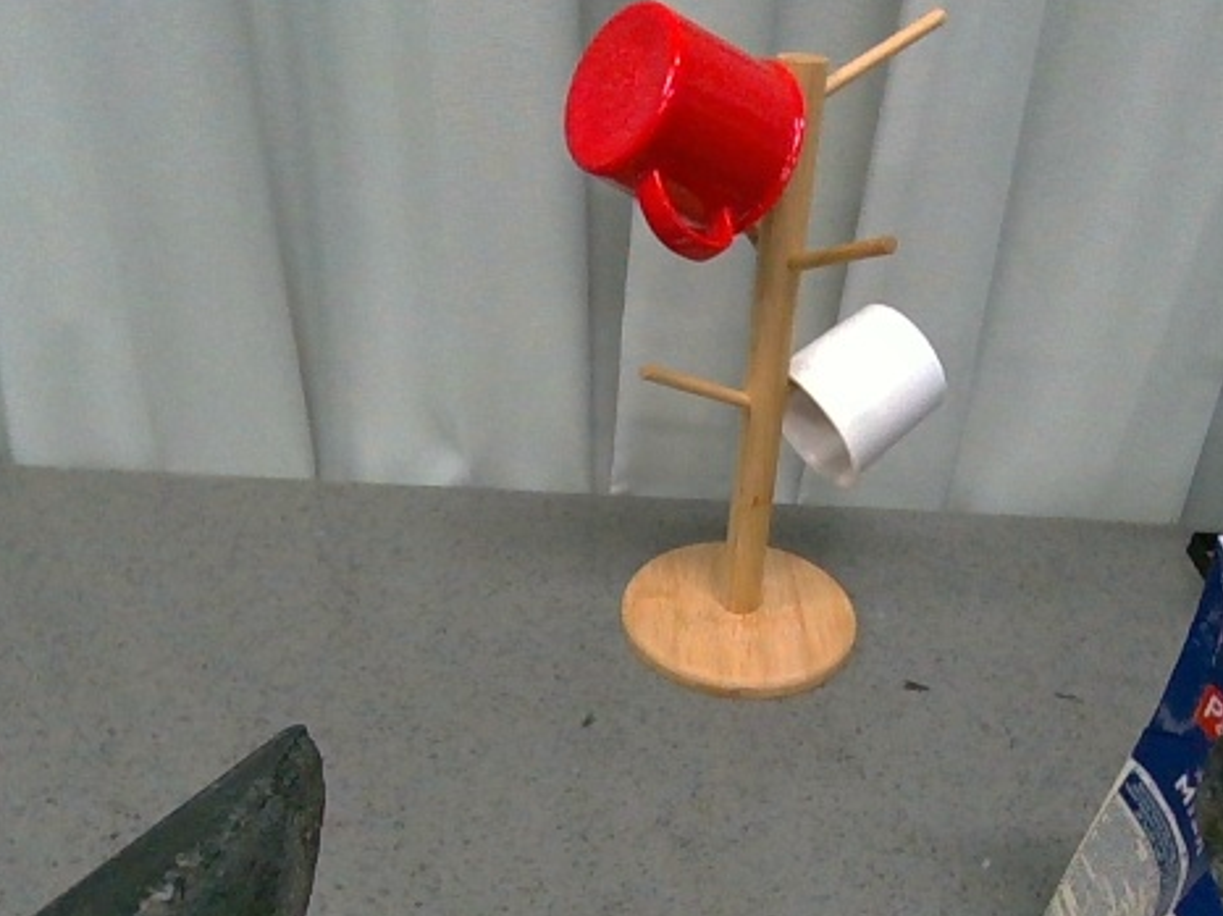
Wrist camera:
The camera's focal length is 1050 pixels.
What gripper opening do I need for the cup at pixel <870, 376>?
I'd say 63 millimetres.
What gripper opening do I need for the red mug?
I'd say 92 millimetres.
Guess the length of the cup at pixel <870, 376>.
Roughly 90 millimetres at its longest.
